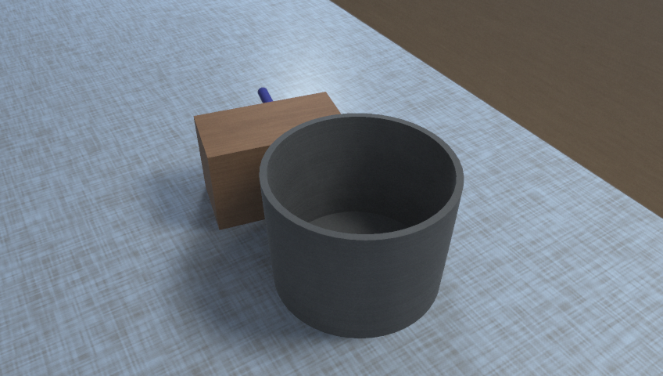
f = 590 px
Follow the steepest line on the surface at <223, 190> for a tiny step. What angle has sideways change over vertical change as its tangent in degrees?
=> 0
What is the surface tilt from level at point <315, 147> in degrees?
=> 88
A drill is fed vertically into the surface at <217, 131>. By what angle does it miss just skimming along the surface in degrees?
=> 90
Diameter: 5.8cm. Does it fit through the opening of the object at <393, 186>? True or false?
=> True.
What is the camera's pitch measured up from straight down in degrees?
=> 50
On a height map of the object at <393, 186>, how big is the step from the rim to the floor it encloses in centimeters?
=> 6.7
